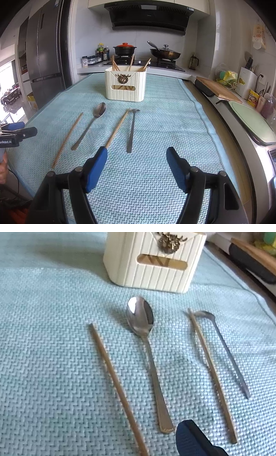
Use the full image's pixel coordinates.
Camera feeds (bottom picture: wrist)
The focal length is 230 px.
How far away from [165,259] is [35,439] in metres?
0.344

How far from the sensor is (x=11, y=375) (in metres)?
0.214

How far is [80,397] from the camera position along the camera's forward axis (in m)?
0.221

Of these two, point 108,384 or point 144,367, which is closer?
point 108,384

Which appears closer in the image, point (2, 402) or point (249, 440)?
point (2, 402)

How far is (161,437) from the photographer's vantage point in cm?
21.3

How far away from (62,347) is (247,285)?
0.593 metres

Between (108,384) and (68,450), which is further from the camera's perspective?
(108,384)

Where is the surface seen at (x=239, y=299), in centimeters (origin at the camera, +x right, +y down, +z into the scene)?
(25.2, -10.6, 52.6)

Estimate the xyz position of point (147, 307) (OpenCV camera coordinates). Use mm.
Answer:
(14, -53, 337)

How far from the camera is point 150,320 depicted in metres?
0.330

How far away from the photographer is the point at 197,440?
95 millimetres

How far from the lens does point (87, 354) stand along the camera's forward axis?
26.7 centimetres

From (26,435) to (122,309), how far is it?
0.778 ft

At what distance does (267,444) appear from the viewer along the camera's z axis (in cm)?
24.1

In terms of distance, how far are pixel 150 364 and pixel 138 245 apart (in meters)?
0.200

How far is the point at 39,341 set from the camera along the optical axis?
0.262m
